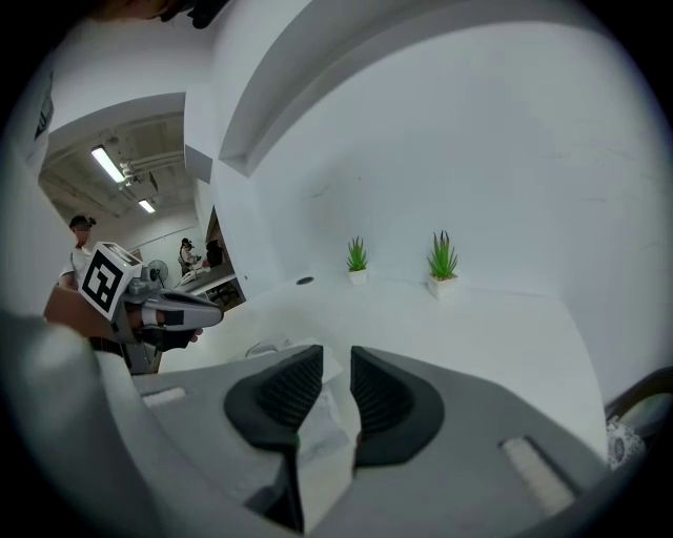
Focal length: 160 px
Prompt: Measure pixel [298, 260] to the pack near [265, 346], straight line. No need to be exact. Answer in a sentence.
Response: The vector from pixel [298, 260] to the pack near [265, 346] has a length of 0.55 meters.

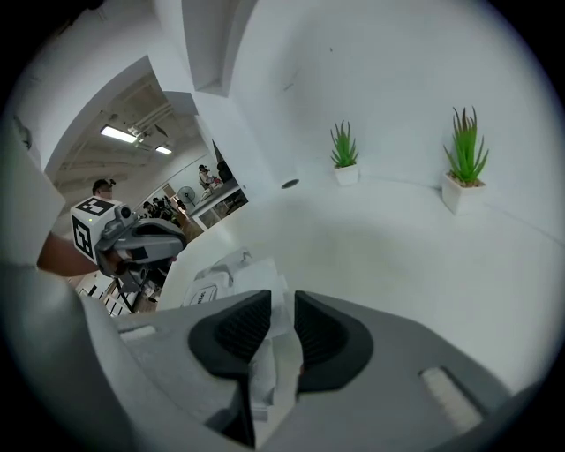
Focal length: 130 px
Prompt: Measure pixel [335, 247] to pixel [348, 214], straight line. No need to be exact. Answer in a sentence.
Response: The vector from pixel [335, 247] to pixel [348, 214] has a length of 0.07 meters.

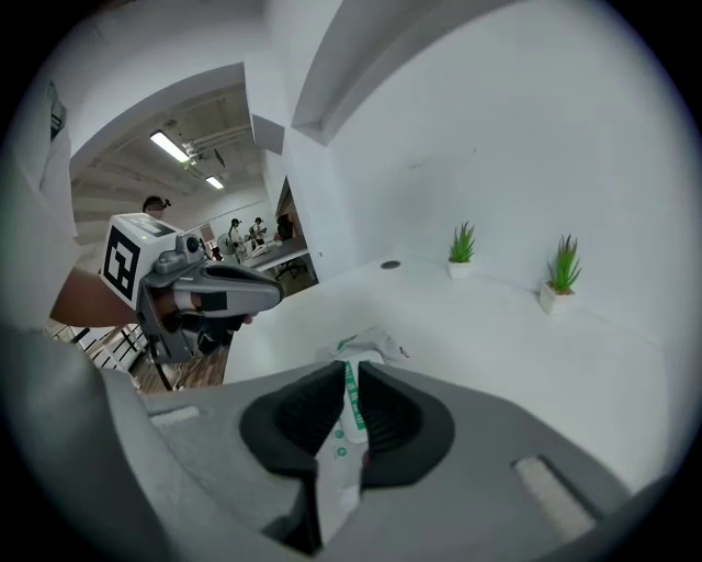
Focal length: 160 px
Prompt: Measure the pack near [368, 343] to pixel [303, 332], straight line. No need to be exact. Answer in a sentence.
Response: The vector from the pack near [368, 343] to pixel [303, 332] has a length of 0.18 meters.

